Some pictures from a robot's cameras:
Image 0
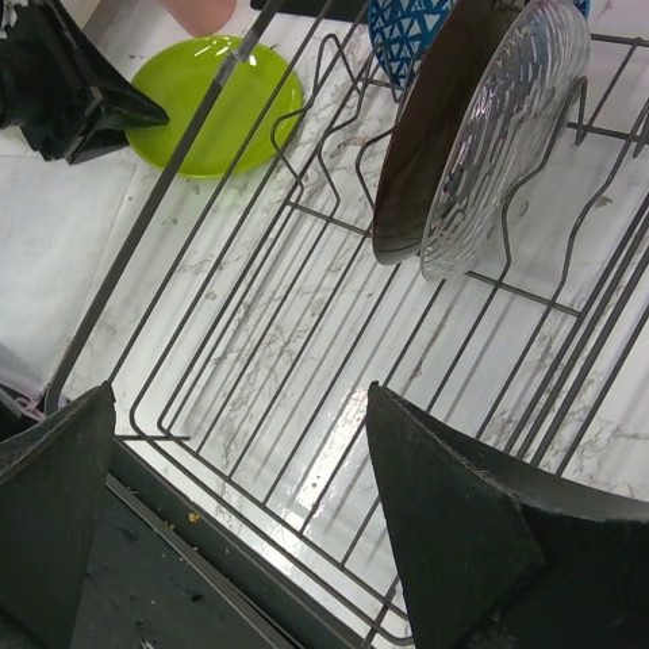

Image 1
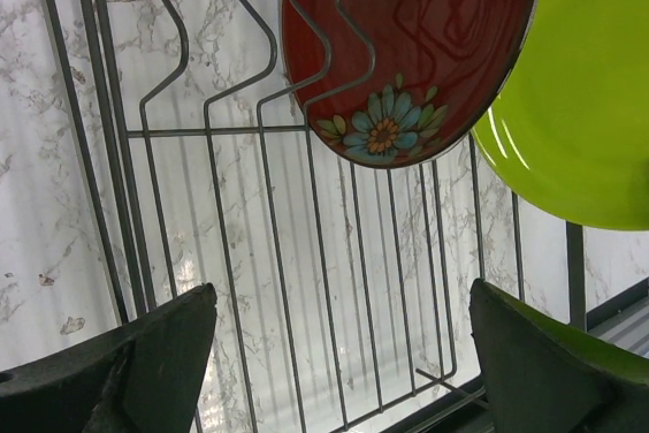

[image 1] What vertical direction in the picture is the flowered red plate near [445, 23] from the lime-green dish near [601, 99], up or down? Up
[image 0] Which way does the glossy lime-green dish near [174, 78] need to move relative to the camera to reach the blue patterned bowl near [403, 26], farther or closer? Closer
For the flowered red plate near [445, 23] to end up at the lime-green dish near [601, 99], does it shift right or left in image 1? Right
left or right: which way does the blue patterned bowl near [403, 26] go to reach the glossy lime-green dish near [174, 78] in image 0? Left
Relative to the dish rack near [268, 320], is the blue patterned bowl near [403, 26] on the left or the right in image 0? Right
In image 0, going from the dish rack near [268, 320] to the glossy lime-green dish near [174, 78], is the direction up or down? Up
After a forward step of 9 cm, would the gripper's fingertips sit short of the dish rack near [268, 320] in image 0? Yes
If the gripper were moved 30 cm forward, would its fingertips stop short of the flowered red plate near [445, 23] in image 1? No
